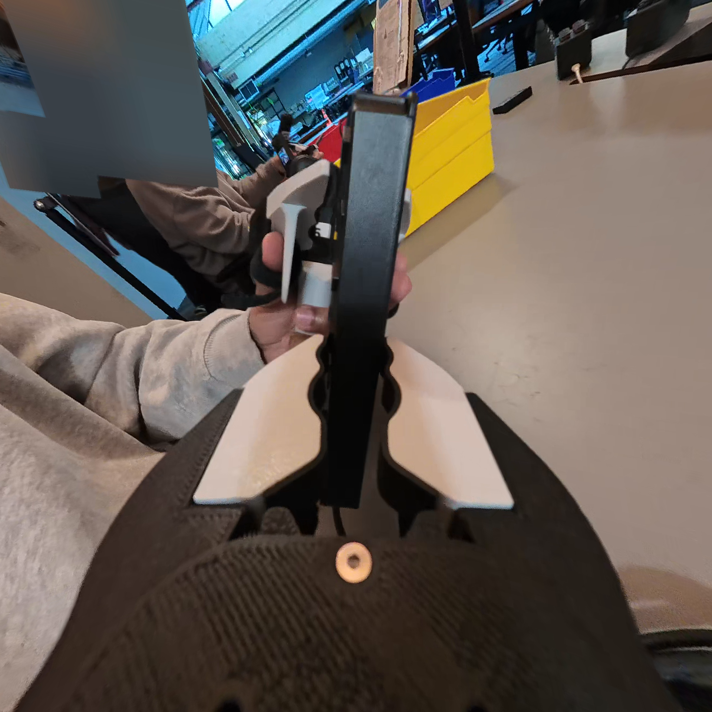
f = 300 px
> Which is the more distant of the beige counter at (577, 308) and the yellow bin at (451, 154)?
the yellow bin
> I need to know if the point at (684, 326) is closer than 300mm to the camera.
yes
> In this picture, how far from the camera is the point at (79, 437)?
271mm
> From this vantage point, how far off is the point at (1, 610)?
162mm
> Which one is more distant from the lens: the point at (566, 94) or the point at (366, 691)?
the point at (566, 94)
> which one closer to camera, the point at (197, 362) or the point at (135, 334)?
the point at (197, 362)
